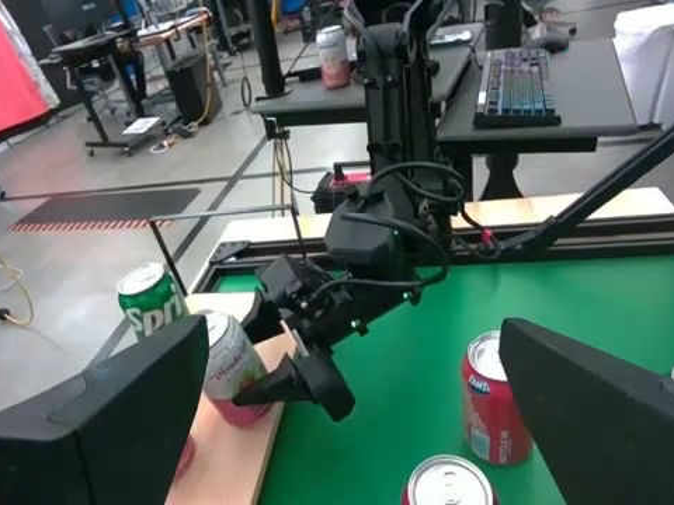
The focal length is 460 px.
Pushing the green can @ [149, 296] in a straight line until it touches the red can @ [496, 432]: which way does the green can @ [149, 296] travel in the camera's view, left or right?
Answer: Right.
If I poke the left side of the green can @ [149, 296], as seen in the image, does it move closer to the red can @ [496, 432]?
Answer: Yes.
